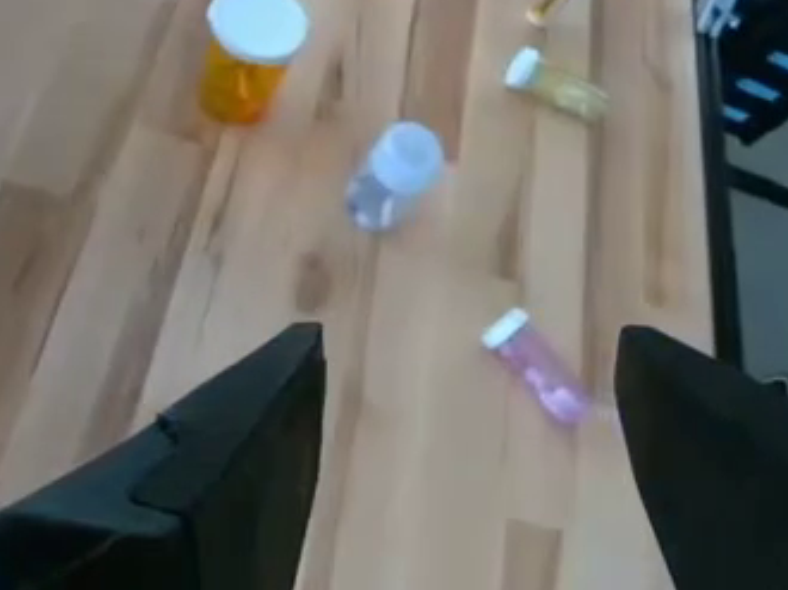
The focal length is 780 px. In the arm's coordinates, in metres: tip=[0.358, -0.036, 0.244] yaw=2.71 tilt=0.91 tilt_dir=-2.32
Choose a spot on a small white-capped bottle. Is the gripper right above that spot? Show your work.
Small white-capped bottle: at (397, 175)
Where the gripper would land: (213, 553)
Error right in the picture ≈ 0.059 m
Error up in the picture ≈ 0.167 m
Picture right, in the arm's axes = (cos(yaw), sin(yaw)) = (cos(2.71), sin(2.71)) = (-0.908, 0.418)
Picture up, in the arm's axes = (-sin(yaw), cos(yaw)) = (-0.418, -0.908)
Move = error right × picture right + error up × picture up = 0.059 × (-0.908, 0.418) + 0.167 × (-0.418, -0.908) = (-0.123, -0.127) m
Goal = tip + move = (0.358, -0.036) + (-0.123, -0.127) = (0.235, -0.163) m
Distance to move = √((-0.123)² + (-0.127)²) = 0.177 m
Lined up (within 0.02 m)? 0.177 ≥ 0.02, so no
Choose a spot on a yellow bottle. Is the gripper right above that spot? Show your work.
Yellow bottle: at (259, 22)
Where the gripper would land: (213, 553)
Error right in the picture ≈ -0.018 m (measured parallel to the ground, though from here the point appears right of the landing spot)
Error up in the picture ≈ 0.225 m
Picture right, in the arm's axes = (cos(yaw), sin(yaw)) = (cos(2.71), sin(2.71)) = (-0.908, 0.418)
Picture up, in the arm's axes = (-sin(yaw), cos(yaw)) = (-0.418, -0.908)
Move = error right × picture right + error up × picture up = -0.018 × (-0.908, 0.418) + 0.225 × (-0.418, -0.908) = (-0.078, -0.212) m
Goal = tip + move = (0.358, -0.036) + (-0.078, -0.212) = (0.280, -0.248) m
Distance to move = √((-0.078)² + (-0.212)²) = 0.226 m
Lined up (within 0.02 m)? 0.226 ≥ 0.02, so no
